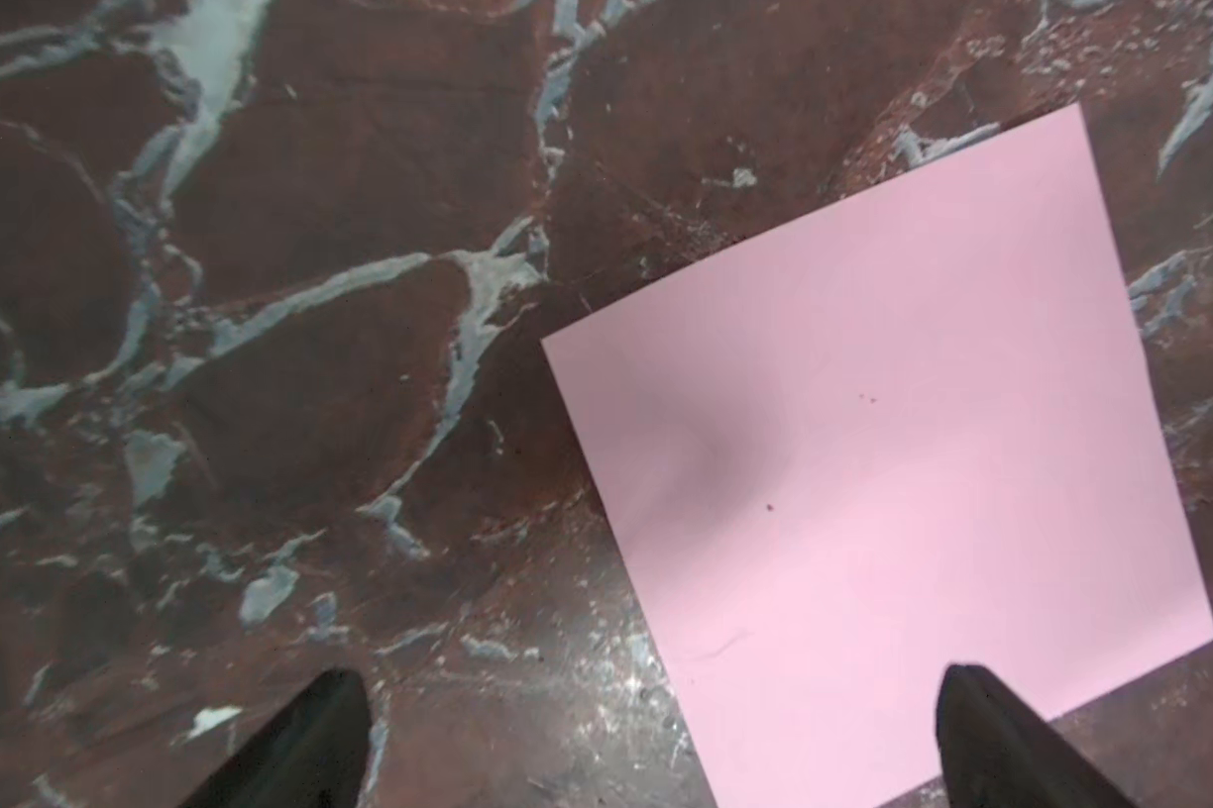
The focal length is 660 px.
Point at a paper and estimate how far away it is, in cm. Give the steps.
Pixel: (866, 422)
Endpoints: (638, 597), (1149, 389)
Span in the image = √((1149 − 638)² + (597 − 389)²) = 552 px
Real span ≈ 12.0 cm
Distance from the camera = focal length × real span / span in the image = 660 × 12.0 / 552 = 14.3 cm
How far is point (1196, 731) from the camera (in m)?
0.15
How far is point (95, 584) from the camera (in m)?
0.13
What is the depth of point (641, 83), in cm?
13.1
